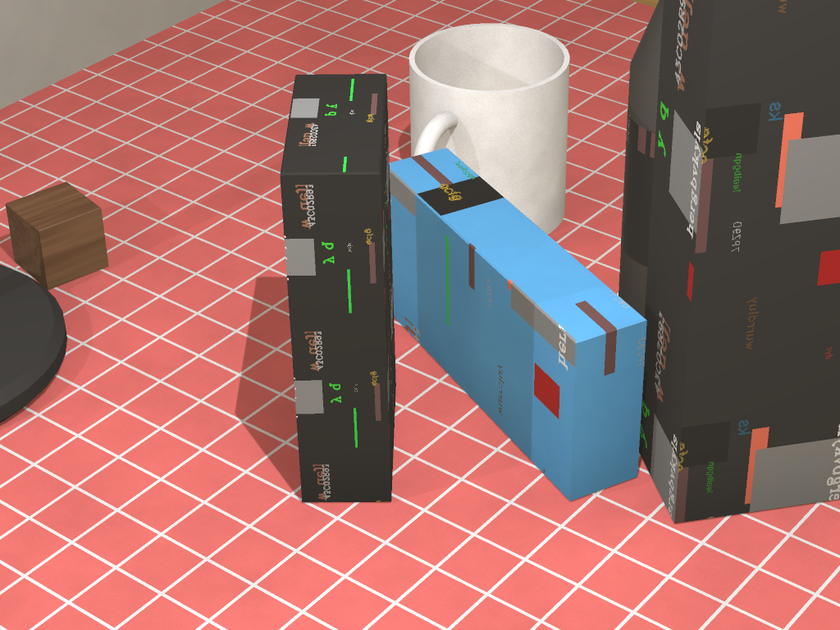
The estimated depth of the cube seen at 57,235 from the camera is thirty-eight inches.
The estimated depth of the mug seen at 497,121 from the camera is thirty-eight inches.
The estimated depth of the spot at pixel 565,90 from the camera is thirty-nine inches.
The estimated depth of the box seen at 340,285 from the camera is thirty inches.
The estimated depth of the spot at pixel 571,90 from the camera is forty-six inches.
